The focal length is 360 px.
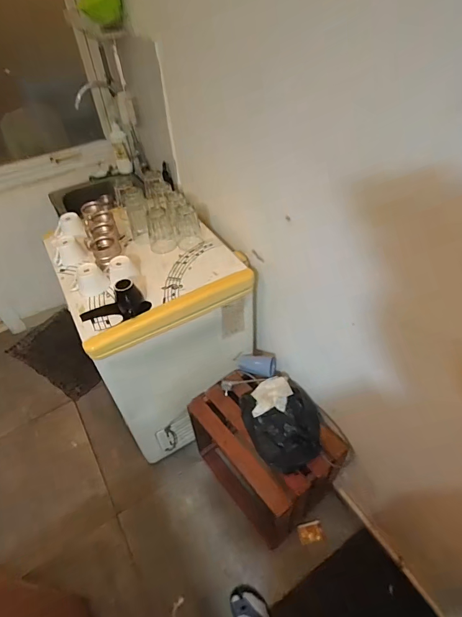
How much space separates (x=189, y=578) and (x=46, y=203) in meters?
1.805

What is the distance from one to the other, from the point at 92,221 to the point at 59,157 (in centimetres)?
83.5

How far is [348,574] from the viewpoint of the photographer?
1247 mm

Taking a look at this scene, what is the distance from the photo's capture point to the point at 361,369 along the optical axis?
1.013 meters

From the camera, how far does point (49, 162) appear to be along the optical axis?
176.3cm

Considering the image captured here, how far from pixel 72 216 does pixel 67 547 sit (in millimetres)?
1167

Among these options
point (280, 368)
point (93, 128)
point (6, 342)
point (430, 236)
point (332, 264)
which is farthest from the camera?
point (6, 342)

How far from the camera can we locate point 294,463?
3.630ft

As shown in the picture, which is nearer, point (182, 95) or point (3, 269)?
point (182, 95)

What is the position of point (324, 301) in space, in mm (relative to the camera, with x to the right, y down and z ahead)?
(277, -19, 1059)

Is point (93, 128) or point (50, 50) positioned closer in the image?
point (50, 50)

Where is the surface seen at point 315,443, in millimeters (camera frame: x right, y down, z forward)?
(268, 427, 1130)

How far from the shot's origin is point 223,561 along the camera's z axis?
4.210 ft

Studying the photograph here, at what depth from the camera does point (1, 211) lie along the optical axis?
5.834ft

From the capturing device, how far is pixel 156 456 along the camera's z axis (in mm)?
1449

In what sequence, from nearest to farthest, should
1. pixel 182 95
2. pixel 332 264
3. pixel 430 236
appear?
1. pixel 430 236
2. pixel 332 264
3. pixel 182 95

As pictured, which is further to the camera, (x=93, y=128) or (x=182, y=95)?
(x=93, y=128)

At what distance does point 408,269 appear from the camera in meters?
0.838

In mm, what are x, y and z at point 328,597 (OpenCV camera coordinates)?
(336, 992, 1228)

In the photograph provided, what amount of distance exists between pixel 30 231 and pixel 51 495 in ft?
4.250

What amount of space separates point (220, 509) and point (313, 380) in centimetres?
64.7

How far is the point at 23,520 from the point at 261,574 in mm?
993

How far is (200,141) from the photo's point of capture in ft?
3.998
